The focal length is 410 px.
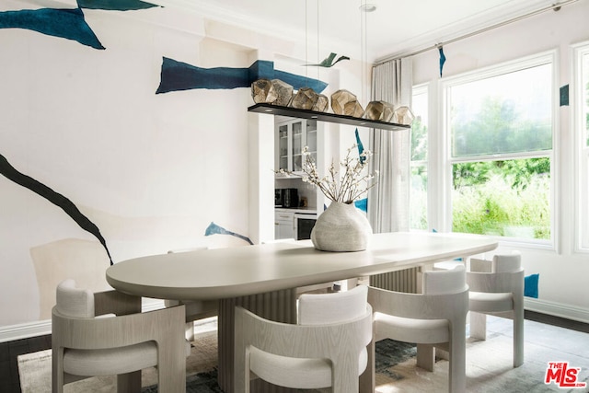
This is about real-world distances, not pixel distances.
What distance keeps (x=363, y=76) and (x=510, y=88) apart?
174 cm

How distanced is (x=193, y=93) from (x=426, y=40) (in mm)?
2601

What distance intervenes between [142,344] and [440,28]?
4120 millimetres

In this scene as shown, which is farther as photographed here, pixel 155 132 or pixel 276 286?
pixel 155 132

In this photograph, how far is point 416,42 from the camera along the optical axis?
460cm

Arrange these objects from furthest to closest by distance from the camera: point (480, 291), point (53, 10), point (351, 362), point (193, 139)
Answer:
point (193, 139) > point (53, 10) > point (480, 291) > point (351, 362)

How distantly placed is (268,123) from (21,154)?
2.17 metres

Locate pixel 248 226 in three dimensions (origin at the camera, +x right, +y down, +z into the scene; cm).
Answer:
(-48, 32, 427)

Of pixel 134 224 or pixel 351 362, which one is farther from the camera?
pixel 134 224

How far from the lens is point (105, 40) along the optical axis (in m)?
3.41

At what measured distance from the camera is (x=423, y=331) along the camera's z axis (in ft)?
6.23

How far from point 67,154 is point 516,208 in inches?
157

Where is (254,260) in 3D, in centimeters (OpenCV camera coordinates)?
(-20, 32, 205)

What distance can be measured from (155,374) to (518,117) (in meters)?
3.74

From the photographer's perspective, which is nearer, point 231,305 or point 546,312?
point 231,305

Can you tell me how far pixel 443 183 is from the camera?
14.6 ft

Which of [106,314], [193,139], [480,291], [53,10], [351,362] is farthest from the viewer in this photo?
[193,139]

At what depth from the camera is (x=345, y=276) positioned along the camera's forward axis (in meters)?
1.79

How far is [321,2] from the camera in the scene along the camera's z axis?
12.2 ft

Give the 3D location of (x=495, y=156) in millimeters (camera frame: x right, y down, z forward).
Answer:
(1973, -397, 4020)

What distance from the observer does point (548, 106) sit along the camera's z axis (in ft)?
12.0

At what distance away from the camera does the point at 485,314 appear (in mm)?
2729

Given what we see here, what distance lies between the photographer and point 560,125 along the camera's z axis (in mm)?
3502
